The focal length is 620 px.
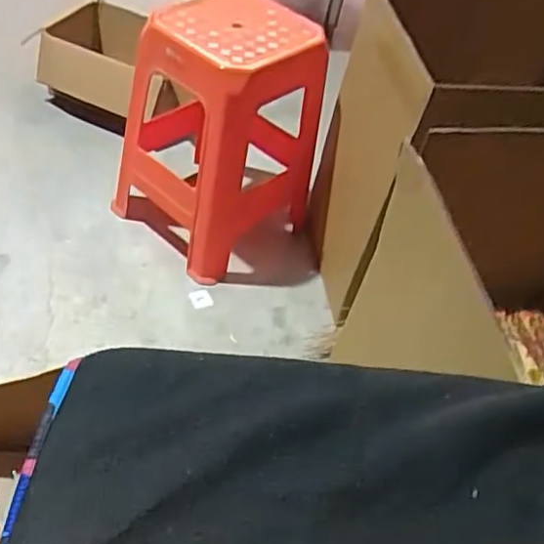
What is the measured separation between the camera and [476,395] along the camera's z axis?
44.2cm

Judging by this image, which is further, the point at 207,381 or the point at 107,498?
the point at 207,381

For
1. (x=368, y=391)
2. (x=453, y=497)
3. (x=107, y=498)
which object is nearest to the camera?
(x=107, y=498)

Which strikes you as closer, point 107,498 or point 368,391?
point 107,498

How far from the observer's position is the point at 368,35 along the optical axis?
1.371 m

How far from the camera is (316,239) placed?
60.80 inches

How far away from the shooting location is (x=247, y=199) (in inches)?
61.26

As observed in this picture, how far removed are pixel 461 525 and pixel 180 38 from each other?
1.104m

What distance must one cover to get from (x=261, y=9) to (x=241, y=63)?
0.526 feet

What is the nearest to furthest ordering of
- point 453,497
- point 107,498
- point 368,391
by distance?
point 107,498 → point 453,497 → point 368,391

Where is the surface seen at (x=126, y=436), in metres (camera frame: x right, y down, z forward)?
(-0.093, 0.105, 0.372)

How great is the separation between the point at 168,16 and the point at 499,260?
0.763 metres

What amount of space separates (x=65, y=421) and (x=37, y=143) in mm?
1578

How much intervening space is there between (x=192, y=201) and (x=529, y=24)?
73.7cm

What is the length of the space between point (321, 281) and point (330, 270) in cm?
3.4

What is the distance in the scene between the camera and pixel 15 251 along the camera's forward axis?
1.412 m

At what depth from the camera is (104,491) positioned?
0.340m

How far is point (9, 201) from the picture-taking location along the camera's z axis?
60.58 inches

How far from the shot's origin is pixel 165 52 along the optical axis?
1269mm

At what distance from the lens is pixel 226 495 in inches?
14.01

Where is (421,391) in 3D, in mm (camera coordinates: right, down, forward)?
(98, 84, 437)

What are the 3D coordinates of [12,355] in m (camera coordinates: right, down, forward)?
(-0.542, 0.172, 1.201)
